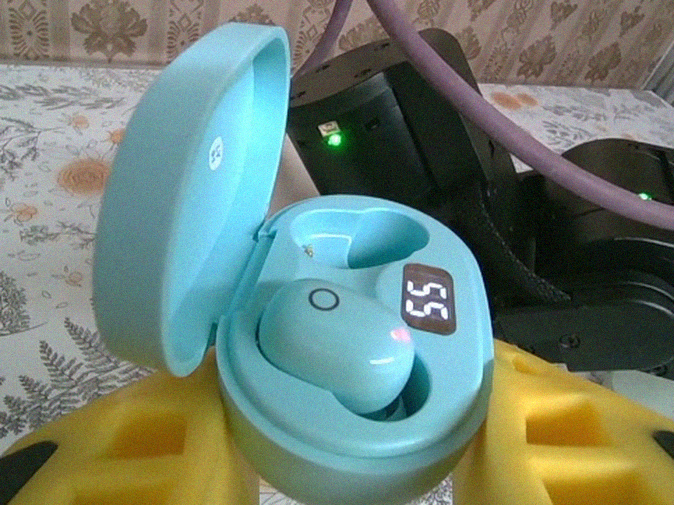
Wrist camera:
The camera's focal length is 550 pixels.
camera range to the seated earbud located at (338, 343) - 6.7 centimeters
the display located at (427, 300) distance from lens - 8.3 centimeters
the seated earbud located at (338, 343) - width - 1.3 centimeters
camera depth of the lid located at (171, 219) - 5.2 centimeters
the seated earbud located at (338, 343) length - 2.0 centimeters
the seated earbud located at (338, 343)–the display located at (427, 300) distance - 2.1 centimeters
